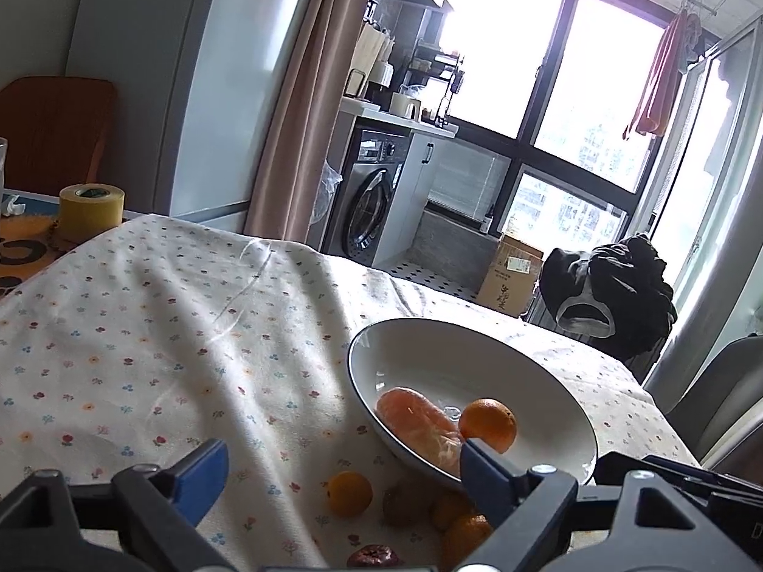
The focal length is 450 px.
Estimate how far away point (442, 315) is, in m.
0.514
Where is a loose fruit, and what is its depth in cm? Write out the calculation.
Location: (350, 493)
Endpoints: (326, 497), (374, 492)
Size in pixels = √((374 − 326)² + (497 − 492)²) = 48 px
True size ≈ 2.7 cm
Distance from the camera = focal length × true size ÷ size in pixels = 450 × 2.7 ÷ 48 = 25.3 cm
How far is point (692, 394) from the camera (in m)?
1.045
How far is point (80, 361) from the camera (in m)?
0.277
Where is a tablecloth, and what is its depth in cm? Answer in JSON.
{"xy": [139, 346], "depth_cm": 31.3}
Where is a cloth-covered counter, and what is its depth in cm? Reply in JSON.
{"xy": [109, 346], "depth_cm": 30.1}
